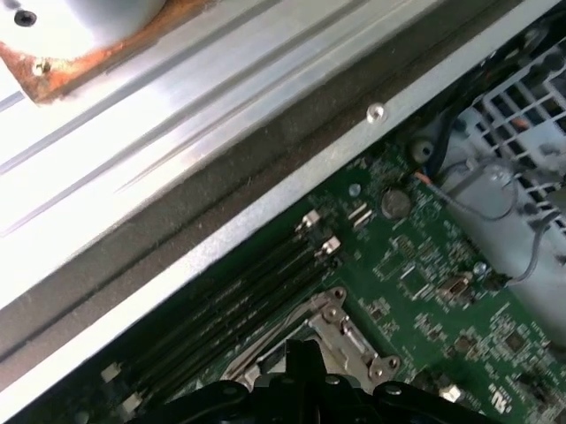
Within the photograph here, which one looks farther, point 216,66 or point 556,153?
point 216,66

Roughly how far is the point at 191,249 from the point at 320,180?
0.108 ft

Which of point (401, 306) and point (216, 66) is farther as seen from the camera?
point (216, 66)

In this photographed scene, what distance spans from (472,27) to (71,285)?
0.114 m

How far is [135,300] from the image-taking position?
0.239 feet

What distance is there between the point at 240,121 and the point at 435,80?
187 millimetres

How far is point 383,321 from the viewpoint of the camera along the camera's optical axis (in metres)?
0.225

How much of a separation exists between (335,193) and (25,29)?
0.226 metres

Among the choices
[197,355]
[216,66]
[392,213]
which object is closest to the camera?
[197,355]

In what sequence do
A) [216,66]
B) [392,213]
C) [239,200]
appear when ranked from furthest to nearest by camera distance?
[216,66]
[392,213]
[239,200]

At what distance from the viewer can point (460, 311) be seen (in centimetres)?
23.1

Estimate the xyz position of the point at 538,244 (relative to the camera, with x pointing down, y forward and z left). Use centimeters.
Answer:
(2.1, 25.9, -19.1)

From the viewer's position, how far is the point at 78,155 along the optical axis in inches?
9.58

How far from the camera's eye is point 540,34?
0.186 meters

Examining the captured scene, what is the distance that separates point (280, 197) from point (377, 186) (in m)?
0.173

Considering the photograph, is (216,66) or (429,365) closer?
(429,365)

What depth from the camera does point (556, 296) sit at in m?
0.255

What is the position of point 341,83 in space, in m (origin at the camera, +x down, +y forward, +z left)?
(-0.031, 0.083, -0.014)

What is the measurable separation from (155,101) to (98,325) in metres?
0.219

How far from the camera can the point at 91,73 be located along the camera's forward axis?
247 mm

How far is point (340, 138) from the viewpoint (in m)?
0.082

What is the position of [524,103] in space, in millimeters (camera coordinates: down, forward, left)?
(-69, 213, -149)

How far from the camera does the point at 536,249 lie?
0.258 meters
